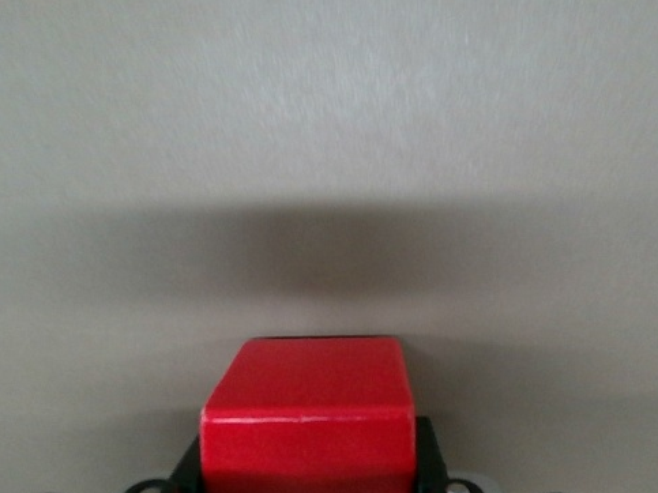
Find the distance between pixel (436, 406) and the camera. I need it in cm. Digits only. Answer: 16.6
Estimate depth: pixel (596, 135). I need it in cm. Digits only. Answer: 15.0
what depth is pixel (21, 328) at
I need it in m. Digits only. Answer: 0.167
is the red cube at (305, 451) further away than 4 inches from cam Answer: yes
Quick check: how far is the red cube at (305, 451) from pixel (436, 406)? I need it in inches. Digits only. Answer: 2.4
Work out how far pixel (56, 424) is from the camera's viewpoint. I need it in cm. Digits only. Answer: 17.2
